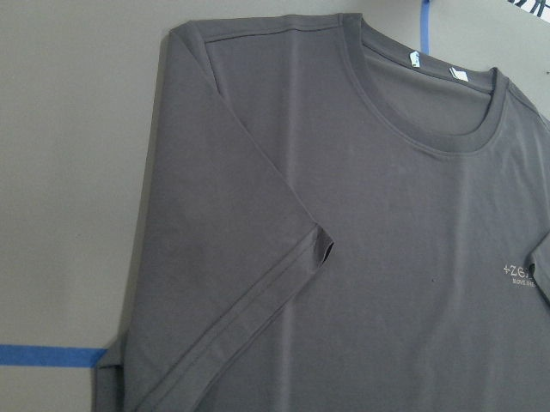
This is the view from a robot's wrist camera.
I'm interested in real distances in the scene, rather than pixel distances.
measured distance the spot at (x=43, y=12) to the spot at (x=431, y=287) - 33.7 centimeters.
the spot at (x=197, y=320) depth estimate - 24.3 centimeters.
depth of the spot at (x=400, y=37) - 37.5 centimeters.
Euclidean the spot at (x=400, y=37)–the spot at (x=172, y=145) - 24.7 centimeters.
